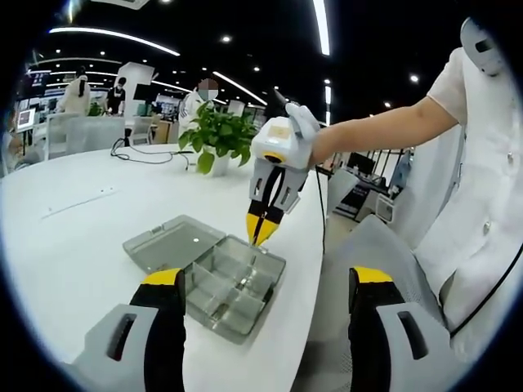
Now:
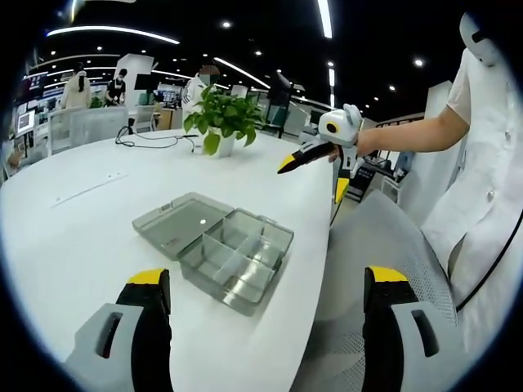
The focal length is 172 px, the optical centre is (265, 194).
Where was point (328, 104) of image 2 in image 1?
[324, 122]
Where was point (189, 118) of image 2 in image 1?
[184, 135]
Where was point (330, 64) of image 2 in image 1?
[327, 81]
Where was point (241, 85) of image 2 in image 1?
[238, 100]
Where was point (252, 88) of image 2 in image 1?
[249, 104]
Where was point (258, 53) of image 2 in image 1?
[256, 69]
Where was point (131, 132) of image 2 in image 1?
[127, 144]
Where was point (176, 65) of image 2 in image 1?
[176, 77]
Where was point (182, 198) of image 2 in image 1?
[174, 220]
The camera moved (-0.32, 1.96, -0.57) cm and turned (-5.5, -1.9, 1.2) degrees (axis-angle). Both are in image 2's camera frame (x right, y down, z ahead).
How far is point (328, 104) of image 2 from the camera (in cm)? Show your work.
In image 1: (324, 122)
Lens distortion: too large to triangulate
Estimated depth ≈ 497.4 cm
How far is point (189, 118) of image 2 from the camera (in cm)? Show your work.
In image 1: (184, 135)
Lens distortion: too large to triangulate
Estimated depth ≈ 59.4 cm
